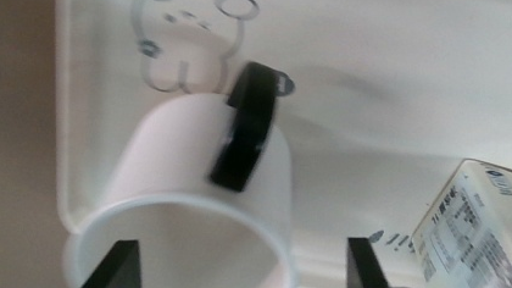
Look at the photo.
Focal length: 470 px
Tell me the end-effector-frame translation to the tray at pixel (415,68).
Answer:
It's 3.2 in to the right, 2.4 in up and 3.3 in forward.
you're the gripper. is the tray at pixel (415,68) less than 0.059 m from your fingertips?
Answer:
No.
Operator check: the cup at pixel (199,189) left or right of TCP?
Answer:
For the cup at pixel (199,189), it's left.
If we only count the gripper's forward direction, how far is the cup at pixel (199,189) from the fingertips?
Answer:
0.8 in along the approach axis.
